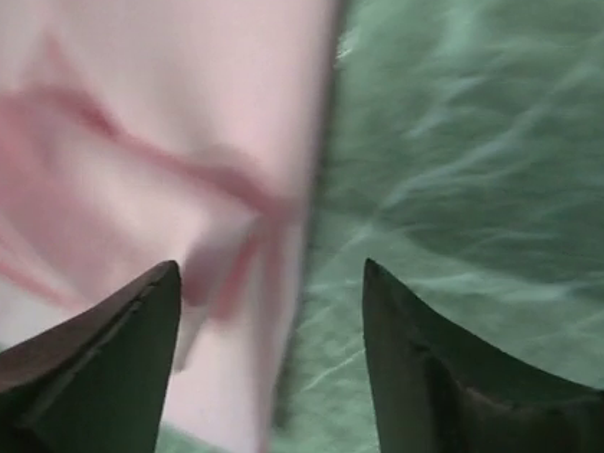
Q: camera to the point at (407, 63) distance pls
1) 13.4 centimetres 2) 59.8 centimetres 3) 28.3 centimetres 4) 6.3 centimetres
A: 1
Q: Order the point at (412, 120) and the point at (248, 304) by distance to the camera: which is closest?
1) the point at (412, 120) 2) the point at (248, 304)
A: 1
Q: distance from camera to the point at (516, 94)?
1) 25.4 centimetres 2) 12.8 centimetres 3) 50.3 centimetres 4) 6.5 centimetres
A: 2
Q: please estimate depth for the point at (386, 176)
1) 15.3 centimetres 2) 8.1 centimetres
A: 1
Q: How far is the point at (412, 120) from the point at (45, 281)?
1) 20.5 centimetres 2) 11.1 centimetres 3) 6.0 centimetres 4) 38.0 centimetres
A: 2
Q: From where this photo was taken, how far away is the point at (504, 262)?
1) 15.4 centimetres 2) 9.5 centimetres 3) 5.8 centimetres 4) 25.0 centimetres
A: 1
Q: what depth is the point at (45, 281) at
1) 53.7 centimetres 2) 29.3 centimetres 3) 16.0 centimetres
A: 3
